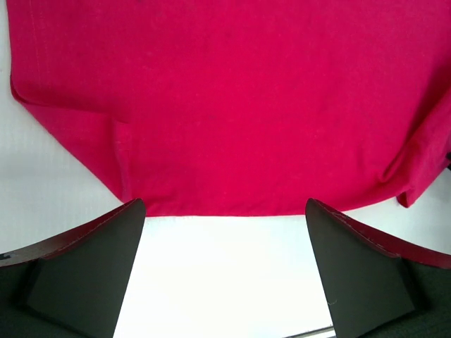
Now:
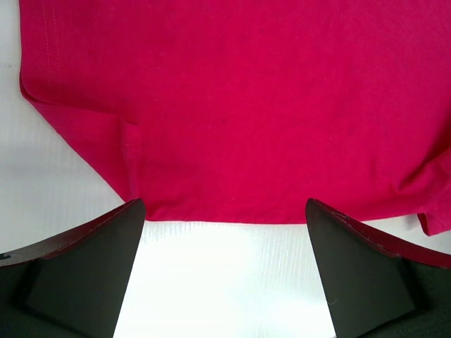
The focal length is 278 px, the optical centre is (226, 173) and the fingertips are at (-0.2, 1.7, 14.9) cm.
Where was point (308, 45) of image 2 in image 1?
[291, 41]
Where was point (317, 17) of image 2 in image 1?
[299, 14]
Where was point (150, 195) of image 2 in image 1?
[143, 191]
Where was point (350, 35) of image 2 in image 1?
[332, 31]
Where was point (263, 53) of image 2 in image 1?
[248, 51]
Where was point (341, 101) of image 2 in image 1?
[326, 94]
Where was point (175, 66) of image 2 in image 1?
[162, 65]
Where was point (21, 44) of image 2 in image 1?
[10, 48]
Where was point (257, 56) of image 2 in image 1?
[243, 54]
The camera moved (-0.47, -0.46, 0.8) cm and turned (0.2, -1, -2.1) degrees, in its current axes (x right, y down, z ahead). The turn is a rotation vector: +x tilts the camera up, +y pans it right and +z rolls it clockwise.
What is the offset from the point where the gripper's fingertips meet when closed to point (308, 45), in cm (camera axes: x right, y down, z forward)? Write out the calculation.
Same point in image 1: (291, 41)
Lens distortion: small
Corrected for the turn = (291, 41) rotated by (-0.2, 1, 2.1) degrees = (301, 44)
Disparity in x = 301 - 308 = -7 px, too small to triangulate
Depth by eye ≈ 28.3 cm
Right of the camera ≈ 8.4 cm
Down from the camera ≈ -13.2 cm
From the fingertips = (right, down, depth) - fingertips = (8.4, -13.2, 28.3) - (-0.2, 1.7, 14.9) = (8.6, -14.9, 13.4) cm
Between the fingers? no
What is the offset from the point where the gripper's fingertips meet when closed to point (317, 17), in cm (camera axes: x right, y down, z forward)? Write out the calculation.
Same point in image 1: (299, 14)
Lens distortion: small
Corrected for the turn = (299, 14) rotated by (-0.2, 1, 2.1) degrees = (310, 17)
Disparity in x = 310 - 317 = -7 px, too small to triangulate
Depth by eye ≈ 28.4 cm
Right of the camera ≈ 9.4 cm
Down from the camera ≈ -16.2 cm
From the fingertips = (right, down, depth) - fingertips = (9.4, -16.2, 28.4) - (-0.2, 1.7, 14.9) = (9.6, -17.9, 13.5) cm
Between the fingers? no
